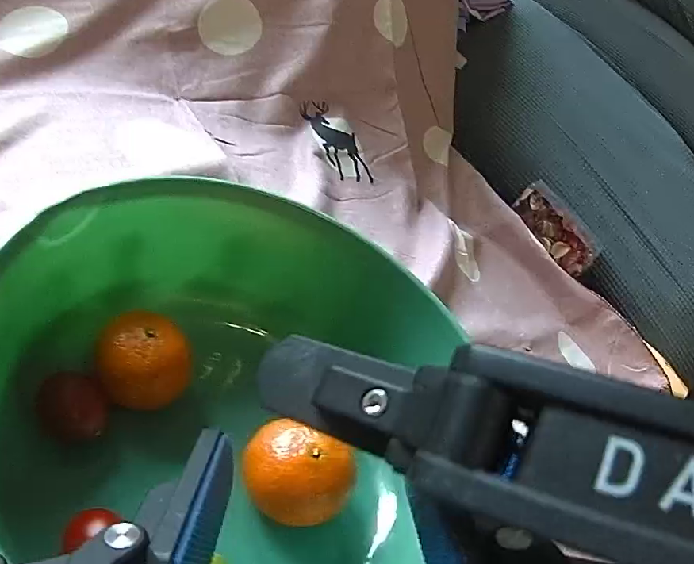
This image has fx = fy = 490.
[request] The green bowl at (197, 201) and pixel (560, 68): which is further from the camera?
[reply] Pixel (560, 68).
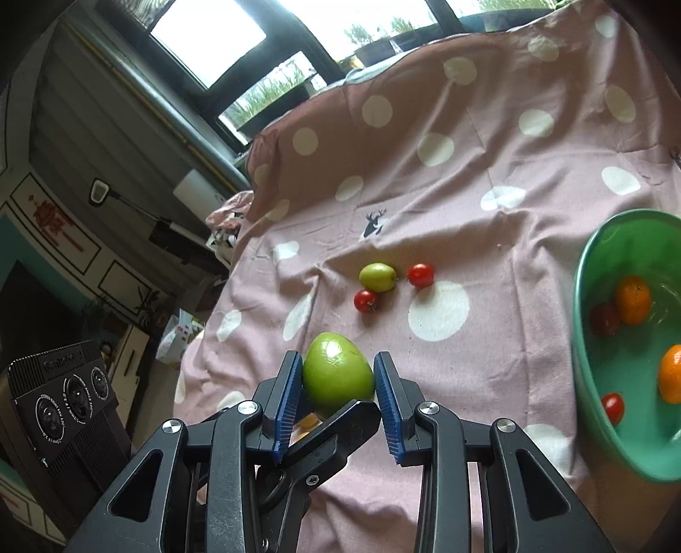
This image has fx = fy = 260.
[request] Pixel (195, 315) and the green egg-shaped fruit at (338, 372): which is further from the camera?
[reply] Pixel (195, 315).
